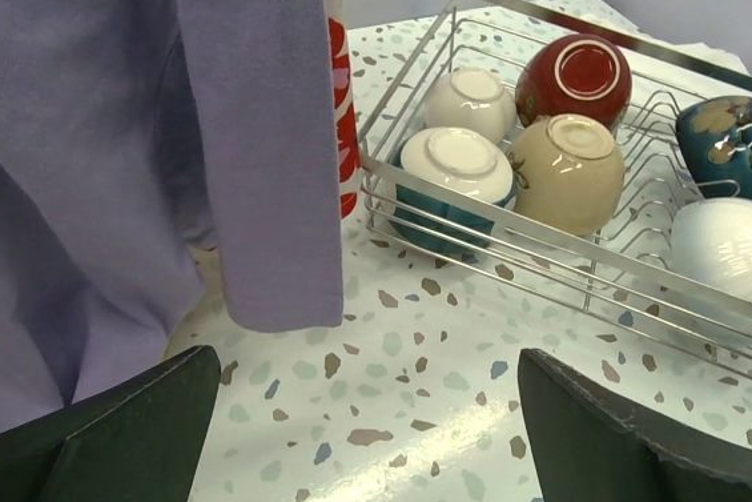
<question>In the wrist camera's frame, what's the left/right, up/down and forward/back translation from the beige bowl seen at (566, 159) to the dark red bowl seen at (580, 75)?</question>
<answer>30 millimetres right, then 89 millimetres up, then 48 millimetres forward</answer>
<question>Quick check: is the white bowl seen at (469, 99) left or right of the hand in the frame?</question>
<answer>Right</answer>
